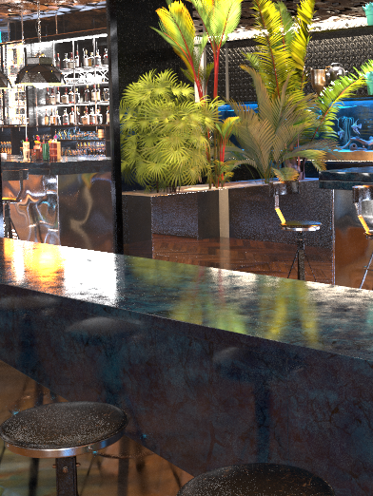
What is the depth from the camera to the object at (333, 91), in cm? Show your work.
Opposite edges: (320, 91), (352, 95)
True size parallel to the image plane ≈ 41.0 cm
Size in the image = √((352 − 320)² + (95 − 91)²) = 32 px
Focal length ≈ 840 px
Depth = focal length × true size / size in the image = 840 × 41.0 / 32 = 1076.2 cm
